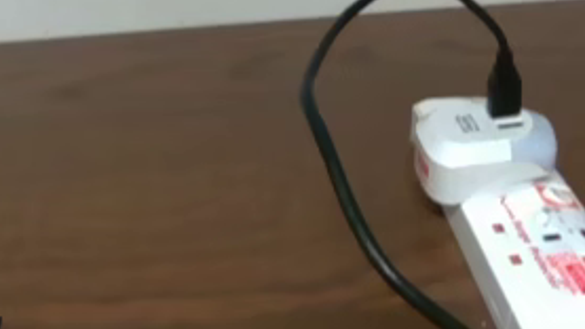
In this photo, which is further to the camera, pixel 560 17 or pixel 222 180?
pixel 560 17

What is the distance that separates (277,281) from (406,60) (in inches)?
9.90

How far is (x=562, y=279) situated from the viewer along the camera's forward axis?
0.958ft

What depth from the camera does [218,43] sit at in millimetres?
580

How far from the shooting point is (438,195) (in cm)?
35.0

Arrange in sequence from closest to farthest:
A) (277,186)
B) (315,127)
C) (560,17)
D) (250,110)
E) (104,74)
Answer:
(277,186) < (315,127) < (250,110) < (104,74) < (560,17)

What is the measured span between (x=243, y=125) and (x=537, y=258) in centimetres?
22.6

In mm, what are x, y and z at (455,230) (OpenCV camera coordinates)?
(84, 34, 352)

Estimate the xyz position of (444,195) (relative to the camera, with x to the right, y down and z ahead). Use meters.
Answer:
(0.077, 0.015, 0.347)

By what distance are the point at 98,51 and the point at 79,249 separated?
259 mm

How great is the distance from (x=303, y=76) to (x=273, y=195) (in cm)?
14.9

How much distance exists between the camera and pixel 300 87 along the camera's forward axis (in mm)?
498

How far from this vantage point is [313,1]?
23.91 inches

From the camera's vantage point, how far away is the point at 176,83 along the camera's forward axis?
524 mm

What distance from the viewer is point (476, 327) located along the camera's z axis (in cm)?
30.7

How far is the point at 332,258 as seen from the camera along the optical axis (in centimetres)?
35.2

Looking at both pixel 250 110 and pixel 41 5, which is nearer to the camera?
pixel 250 110

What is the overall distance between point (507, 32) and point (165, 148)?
30.6 cm

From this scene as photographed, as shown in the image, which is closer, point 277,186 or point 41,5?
point 277,186

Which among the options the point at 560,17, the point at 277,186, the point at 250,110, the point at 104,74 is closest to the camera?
the point at 277,186

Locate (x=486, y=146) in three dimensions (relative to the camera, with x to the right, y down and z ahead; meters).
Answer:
(0.096, -0.009, 0.335)

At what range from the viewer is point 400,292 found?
1.052ft

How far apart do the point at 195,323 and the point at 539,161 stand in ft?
0.605
